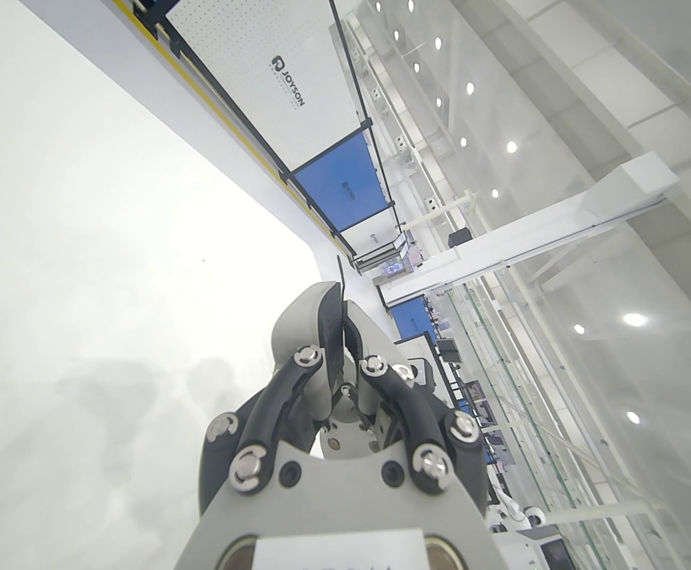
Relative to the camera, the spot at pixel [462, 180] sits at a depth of 16.8 ft.
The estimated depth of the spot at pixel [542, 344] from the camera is 14.9 ft.
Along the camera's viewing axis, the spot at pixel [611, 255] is 9.6 ft out.
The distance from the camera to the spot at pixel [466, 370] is 17.3 ft.
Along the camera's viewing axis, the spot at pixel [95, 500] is 0.5 ft out.
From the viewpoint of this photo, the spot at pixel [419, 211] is 17.1 ft away.
